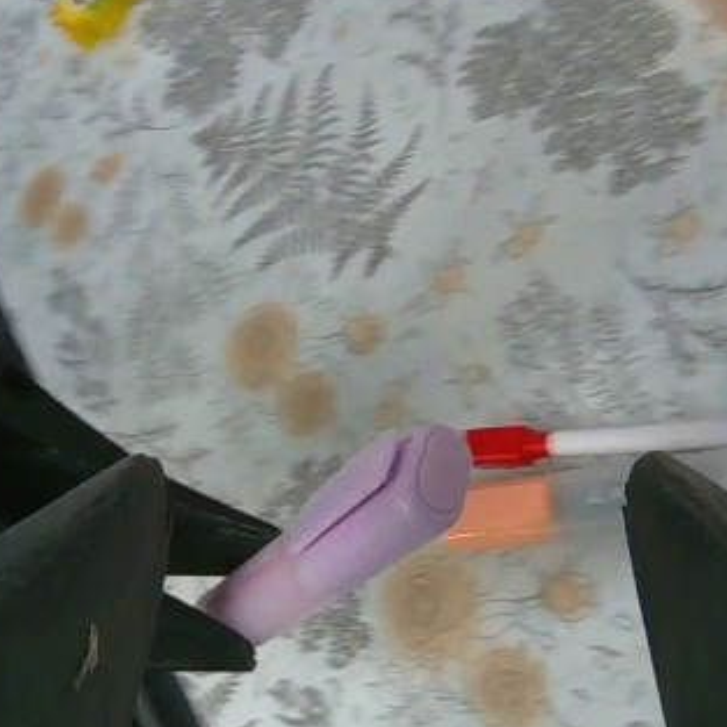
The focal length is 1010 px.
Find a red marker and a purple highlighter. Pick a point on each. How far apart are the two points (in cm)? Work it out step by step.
Red marker: at (505, 444), depth ≈ 35.5 cm
Purple highlighter: at (389, 500), depth ≈ 19.1 cm
Difference in the image plane ≈ 3.9 cm
Depth difference = 35.5 - 19.1 = 16.4 cm
Straight-line distance = √(difference in the image plane² + depth difference²) = √(3.9² + 16.4²) = 16.9 cm
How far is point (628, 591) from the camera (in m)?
0.326
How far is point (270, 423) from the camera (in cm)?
43.3
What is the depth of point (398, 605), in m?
0.372
